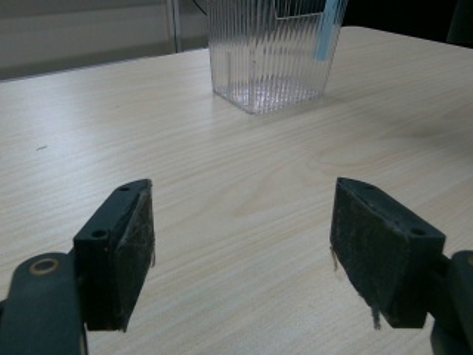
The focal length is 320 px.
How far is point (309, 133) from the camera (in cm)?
27.8
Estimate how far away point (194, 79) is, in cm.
39.5
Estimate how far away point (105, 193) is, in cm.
21.2
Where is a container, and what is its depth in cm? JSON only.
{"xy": [271, 51], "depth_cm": 27.4}
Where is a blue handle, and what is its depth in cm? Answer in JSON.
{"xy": [325, 33], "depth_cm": 29.3}
